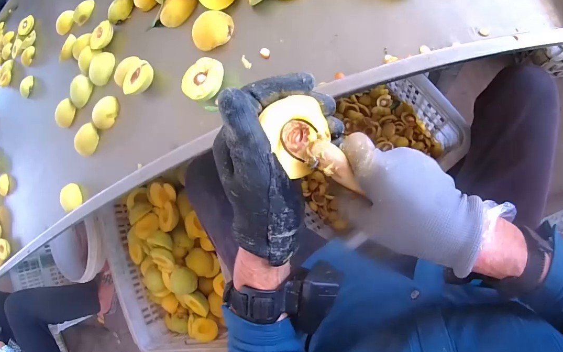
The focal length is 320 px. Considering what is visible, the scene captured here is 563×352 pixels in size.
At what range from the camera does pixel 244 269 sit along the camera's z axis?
10.06 inches

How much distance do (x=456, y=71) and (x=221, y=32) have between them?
397 millimetres

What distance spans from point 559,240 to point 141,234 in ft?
2.428

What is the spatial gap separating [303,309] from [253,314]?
4.8 centimetres

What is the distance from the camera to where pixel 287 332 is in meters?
0.281

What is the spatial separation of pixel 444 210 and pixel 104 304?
3.829 feet

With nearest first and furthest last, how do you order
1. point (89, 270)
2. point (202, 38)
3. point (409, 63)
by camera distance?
point (409, 63), point (202, 38), point (89, 270)

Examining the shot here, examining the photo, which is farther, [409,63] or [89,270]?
[89,270]

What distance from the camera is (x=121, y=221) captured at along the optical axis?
2.588ft

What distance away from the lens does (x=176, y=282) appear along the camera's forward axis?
2.226 ft

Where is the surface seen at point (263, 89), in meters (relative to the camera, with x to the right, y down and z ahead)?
(-0.015, -0.064, 0.236)

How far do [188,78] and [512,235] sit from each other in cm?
45.9

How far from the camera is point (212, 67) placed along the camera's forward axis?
0.450m

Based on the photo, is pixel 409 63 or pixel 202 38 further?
pixel 202 38

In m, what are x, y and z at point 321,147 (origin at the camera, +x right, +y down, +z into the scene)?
(0.028, -0.021, 0.233)

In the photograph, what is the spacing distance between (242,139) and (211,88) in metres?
0.270

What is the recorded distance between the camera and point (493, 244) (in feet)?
0.632

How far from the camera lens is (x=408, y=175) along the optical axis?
0.205 m

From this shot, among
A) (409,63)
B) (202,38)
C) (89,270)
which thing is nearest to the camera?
(409,63)

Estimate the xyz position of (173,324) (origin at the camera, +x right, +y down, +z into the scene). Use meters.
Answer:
(-0.311, 0.381, 0.771)

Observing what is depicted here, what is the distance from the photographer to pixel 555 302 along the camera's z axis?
17.8 cm

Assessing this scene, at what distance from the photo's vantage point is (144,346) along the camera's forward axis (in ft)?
2.273
